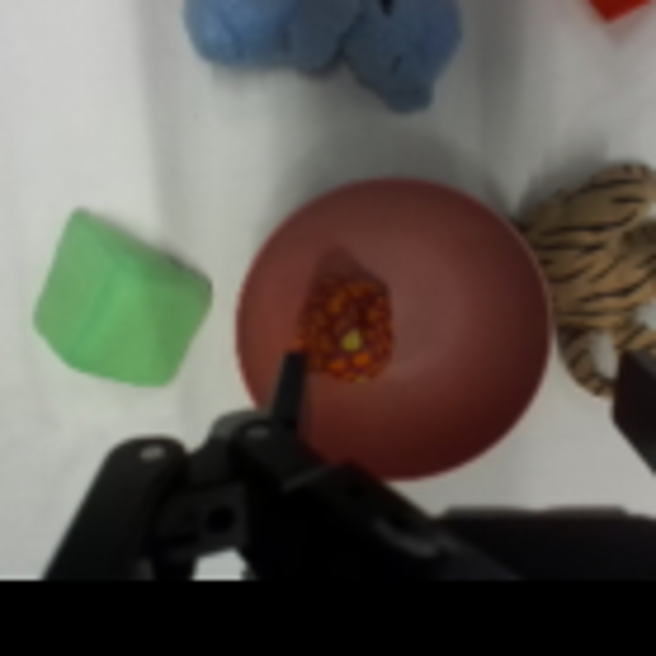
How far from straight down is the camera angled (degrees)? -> 15°
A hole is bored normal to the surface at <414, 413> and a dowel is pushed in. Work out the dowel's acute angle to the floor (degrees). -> 41°
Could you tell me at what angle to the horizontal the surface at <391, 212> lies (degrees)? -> 55°
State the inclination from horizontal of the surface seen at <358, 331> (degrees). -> 11°
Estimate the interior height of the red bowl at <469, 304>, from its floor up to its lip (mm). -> 52 millimetres
